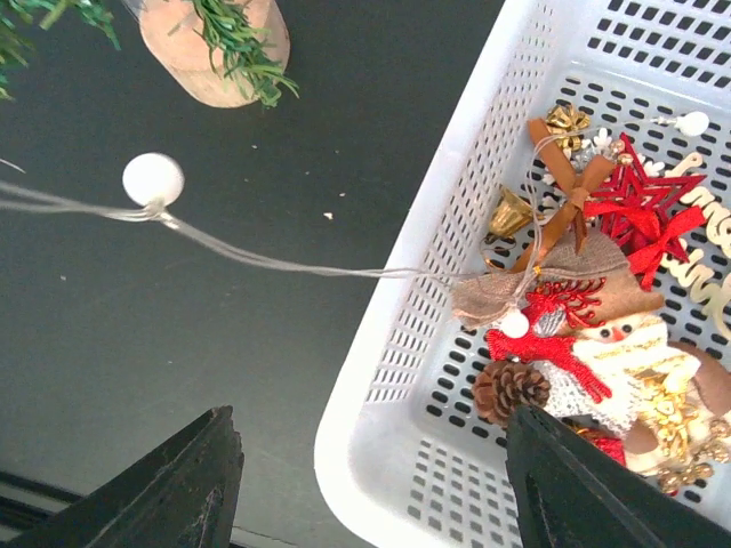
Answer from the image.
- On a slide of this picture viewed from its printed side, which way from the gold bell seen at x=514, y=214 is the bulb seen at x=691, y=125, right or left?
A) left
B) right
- B) right
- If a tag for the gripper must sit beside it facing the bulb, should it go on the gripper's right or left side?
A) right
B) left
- A) right
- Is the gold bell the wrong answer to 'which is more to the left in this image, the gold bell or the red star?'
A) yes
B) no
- B) no
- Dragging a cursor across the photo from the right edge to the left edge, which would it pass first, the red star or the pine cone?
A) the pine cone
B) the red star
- B) the red star
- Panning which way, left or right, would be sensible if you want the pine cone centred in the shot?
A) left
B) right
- B) right
